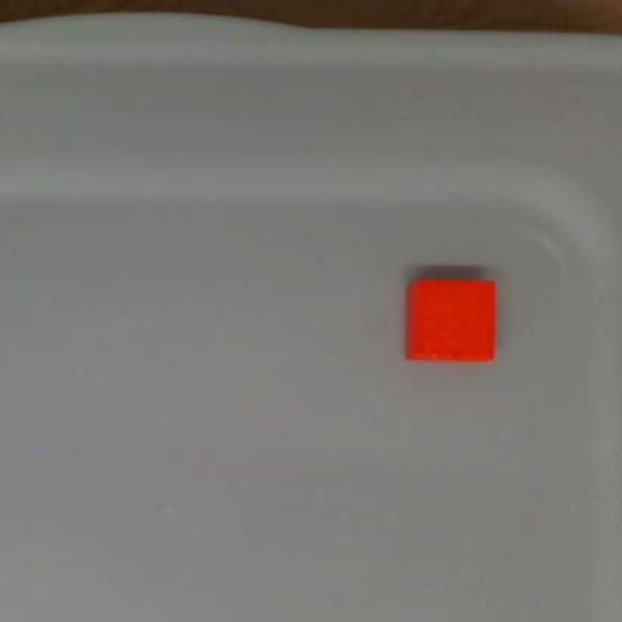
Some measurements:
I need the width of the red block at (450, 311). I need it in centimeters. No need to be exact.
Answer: 5
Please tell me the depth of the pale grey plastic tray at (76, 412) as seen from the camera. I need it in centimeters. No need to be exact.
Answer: 53
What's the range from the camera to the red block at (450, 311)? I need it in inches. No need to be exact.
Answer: 20
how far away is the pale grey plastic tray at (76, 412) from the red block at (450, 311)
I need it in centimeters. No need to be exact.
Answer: 22
